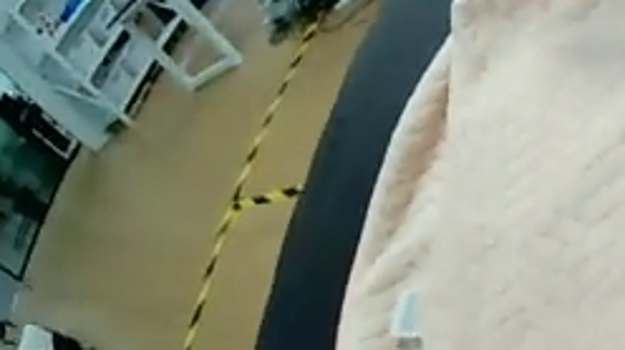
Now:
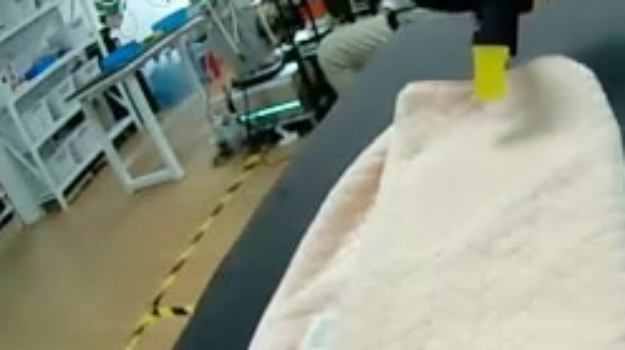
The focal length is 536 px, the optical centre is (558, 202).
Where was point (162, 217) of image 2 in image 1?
[228, 107]
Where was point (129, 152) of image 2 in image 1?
[184, 51]
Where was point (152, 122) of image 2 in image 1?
[200, 18]
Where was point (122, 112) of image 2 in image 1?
[168, 14]
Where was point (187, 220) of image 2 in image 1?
[254, 104]
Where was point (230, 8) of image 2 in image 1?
out of view
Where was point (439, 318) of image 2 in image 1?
[536, 304]
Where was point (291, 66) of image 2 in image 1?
out of view
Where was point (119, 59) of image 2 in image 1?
out of view
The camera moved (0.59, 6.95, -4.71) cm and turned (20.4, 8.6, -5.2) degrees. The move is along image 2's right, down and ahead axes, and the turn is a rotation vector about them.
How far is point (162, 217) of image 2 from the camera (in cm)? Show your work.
In image 1: (228, 107)
Lens distortion: too large to triangulate
Estimated depth ≈ 203.4 cm
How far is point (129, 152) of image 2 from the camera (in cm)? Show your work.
In image 1: (184, 51)
Lens distortion: too large to triangulate
Estimated depth ≈ 283.6 cm
